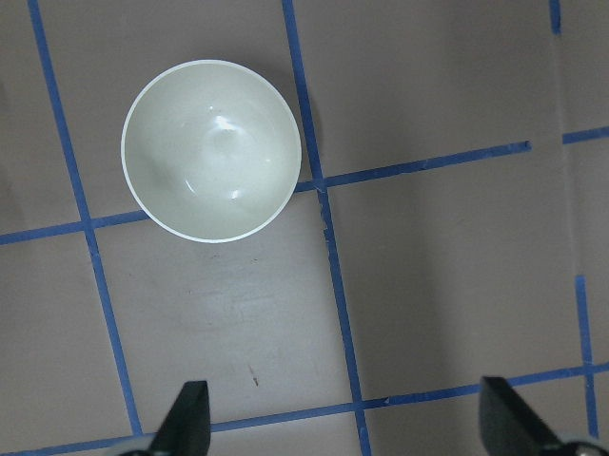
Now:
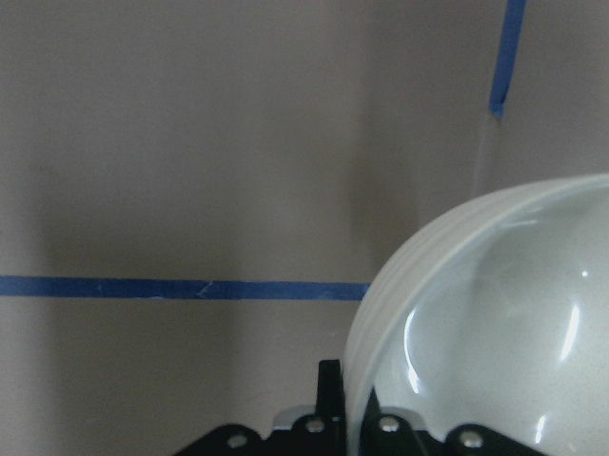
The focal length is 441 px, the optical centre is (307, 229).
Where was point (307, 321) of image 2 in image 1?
[481, 170]
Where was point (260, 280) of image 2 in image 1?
[451, 153]
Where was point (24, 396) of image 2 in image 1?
[348, 236]
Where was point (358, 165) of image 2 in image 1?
[488, 80]
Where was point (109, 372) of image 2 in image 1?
[386, 217]
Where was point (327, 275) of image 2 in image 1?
[486, 143]
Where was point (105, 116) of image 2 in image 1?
[365, 90]
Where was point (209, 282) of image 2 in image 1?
[426, 159]
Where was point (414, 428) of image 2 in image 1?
on the gripper
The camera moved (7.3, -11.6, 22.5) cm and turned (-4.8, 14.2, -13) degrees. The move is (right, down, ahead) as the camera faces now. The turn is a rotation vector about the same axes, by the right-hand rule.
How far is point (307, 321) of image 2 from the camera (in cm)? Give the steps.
In image 1: (481, 170)
Lens distortion: small
Without the rotation = (481, 170) rotated by (4.8, -14.2, 13) degrees = (378, 164)
Disparity in y = 164 - 321 = -157 px
Pixels from centre = 164 - 229 = -65 px
Depth = (focal length * move down - pixels from centre * move ahead) / disparity = (441 * (-11.6) - (-65) * 22.5) / (-157) = (-5115.6 - (-1462.5)) / (-157) = -3653.1 / (-157) = 23.3 cm
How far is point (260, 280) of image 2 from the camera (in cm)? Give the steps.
In image 1: (451, 153)
Lens distortion: small
Without the rotation = (451, 153) rotated by (4.8, -14.2, 13) degrees = (356, 141)
Disparity in y = 141 - 280 = -139 px
Pixels from centre = 141 - 229 = -88 px
Depth = (focal length * move down - pixels from centre * move ahead) / disparity = (441 * (-11.6) - (-88) * 22.5) / (-139) = (-5115.6 - (-1980)) / (-139) = -3135.6 / (-139) = 22.6 cm
